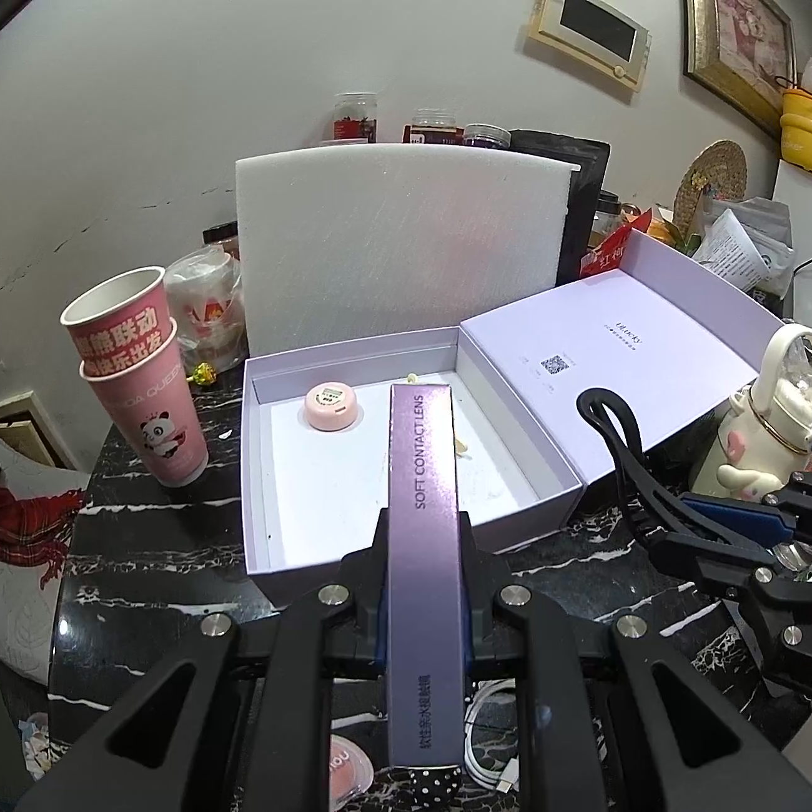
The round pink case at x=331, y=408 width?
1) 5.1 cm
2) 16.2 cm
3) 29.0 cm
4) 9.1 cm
1
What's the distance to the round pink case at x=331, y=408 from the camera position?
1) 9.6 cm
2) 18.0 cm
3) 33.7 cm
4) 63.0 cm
3
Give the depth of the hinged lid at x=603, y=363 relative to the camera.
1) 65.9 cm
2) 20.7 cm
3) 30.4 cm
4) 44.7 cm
3
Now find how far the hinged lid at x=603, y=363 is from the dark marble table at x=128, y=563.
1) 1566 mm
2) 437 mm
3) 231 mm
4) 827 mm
2
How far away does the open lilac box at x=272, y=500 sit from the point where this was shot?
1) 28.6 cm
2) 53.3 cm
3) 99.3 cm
1
